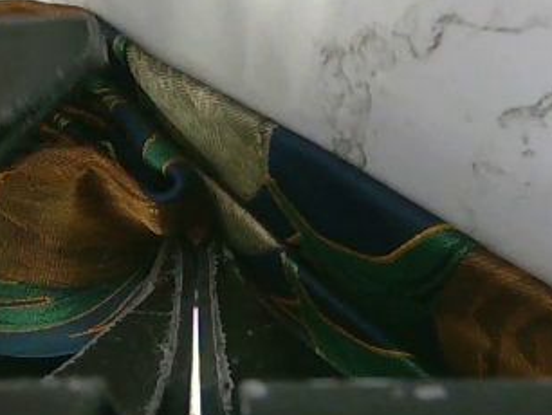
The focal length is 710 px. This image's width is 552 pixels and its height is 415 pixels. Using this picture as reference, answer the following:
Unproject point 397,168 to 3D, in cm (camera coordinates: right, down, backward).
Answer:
(1.7, -0.6, -10.0)

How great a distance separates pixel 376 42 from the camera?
0.088 meters

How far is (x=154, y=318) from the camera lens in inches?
3.84

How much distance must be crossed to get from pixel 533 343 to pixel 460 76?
0.118 feet

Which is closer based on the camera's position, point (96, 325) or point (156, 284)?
point (156, 284)

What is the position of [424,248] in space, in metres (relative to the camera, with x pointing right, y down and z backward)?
(0.020, 0.005, -0.100)

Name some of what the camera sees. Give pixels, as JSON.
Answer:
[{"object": "tie", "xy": [358, 206]}]

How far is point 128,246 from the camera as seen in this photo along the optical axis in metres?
0.138

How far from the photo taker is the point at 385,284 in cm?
10.9

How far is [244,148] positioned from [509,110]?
0.169 ft

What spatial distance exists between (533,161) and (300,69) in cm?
3.6

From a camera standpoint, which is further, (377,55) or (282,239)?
(282,239)

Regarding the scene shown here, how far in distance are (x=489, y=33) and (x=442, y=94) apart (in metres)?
0.012

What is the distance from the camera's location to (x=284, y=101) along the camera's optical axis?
110 millimetres

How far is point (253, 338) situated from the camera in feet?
0.299

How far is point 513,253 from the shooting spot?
0.304ft

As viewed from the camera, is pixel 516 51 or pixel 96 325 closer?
pixel 516 51

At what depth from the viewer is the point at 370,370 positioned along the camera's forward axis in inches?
4.59
